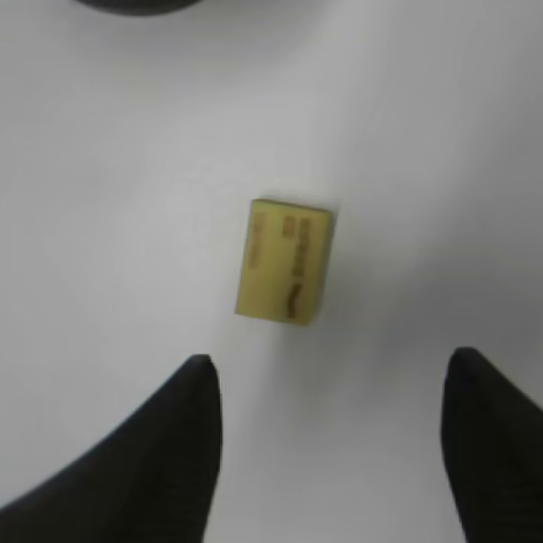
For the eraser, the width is 0.8in.
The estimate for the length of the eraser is 1.2in.
